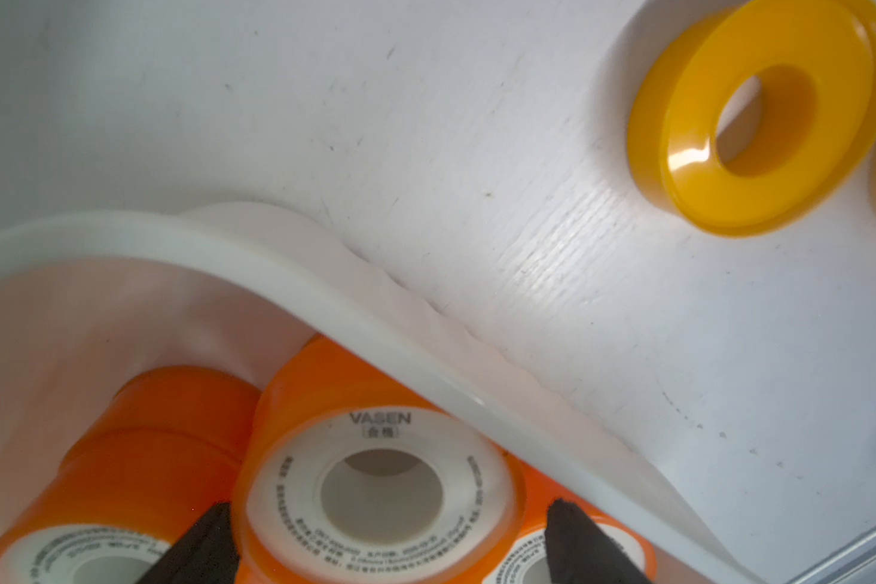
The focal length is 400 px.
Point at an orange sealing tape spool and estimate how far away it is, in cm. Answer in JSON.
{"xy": [808, 39], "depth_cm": 9.5}
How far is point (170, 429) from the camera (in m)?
0.117
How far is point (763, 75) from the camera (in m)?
0.107
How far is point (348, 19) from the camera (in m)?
0.103
